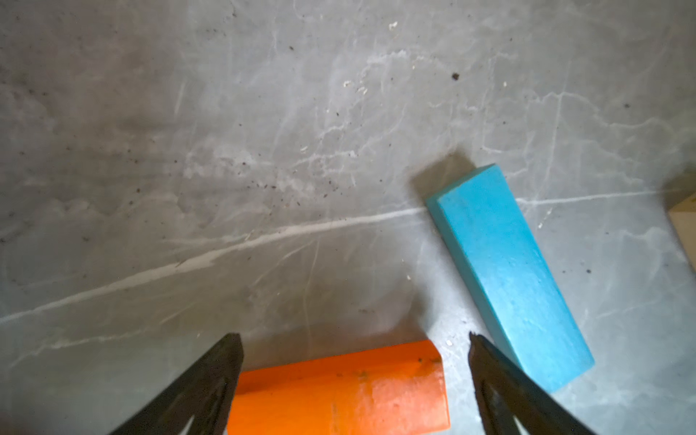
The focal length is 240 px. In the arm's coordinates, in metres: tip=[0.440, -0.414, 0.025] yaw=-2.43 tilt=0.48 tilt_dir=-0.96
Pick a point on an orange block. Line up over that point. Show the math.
Orange block: pixel (338, 388)
Where the gripper would land: (348, 330)
Error right in the picture ~ -0.004 m
Error up in the picture ~ -0.016 m
Picture right, in the arm's axes = (cos(yaw), sin(yaw)) = (cos(-2.43), sin(-2.43)) = (-0.757, -0.653)
Picture up, in the arm's axes = (-sin(yaw), cos(yaw)) = (0.653, -0.757)
Move = error right * picture right + error up * picture up = -0.004 * (-0.757, -0.653) + (-0.016) * (0.653, -0.757) = (-0.007, 0.015) m
Target = tip + move = (0.440, -0.414) + (-0.007, 0.015) = (0.433, -0.399) m
Length of the move = sqrt((-0.007)**2 + 0.015**2) = 0.017 m
Lined up to begin with (within 0.02 m)? 0.017 < 0.02, so yes
